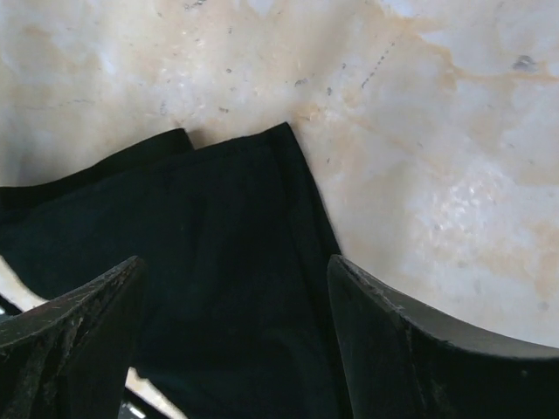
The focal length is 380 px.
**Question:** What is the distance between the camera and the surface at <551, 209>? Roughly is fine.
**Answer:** Approx. 16 centimetres.

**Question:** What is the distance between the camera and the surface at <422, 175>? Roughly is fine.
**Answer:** Approx. 17 centimetres.

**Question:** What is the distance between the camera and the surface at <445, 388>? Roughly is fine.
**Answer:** Approx. 7 centimetres.

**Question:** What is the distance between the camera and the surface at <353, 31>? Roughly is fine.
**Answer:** Approx. 16 centimetres.

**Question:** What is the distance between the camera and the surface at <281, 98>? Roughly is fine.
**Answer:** Approx. 17 centimetres.

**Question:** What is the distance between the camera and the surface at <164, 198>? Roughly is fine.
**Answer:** Approx. 19 centimetres.

